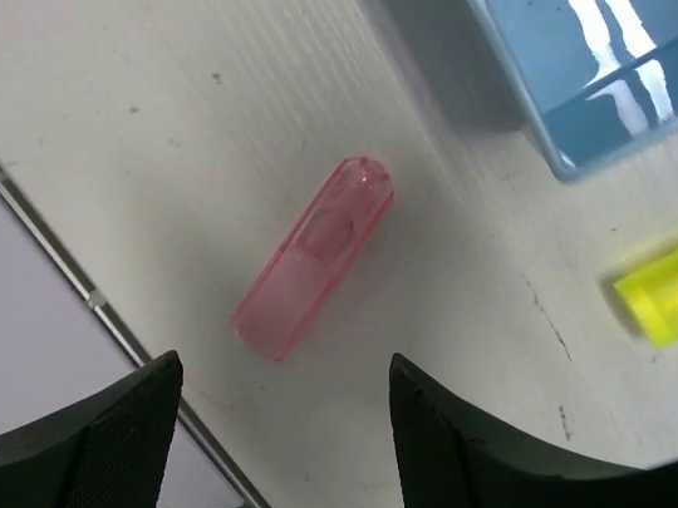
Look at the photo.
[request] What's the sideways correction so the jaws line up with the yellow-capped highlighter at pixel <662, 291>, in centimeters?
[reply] Right by 11.1 centimeters.
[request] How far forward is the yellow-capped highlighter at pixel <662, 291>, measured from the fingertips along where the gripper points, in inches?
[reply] 0.5 inches.
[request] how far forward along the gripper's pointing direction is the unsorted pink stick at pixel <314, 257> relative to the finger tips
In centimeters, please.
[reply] 4.5 centimeters.
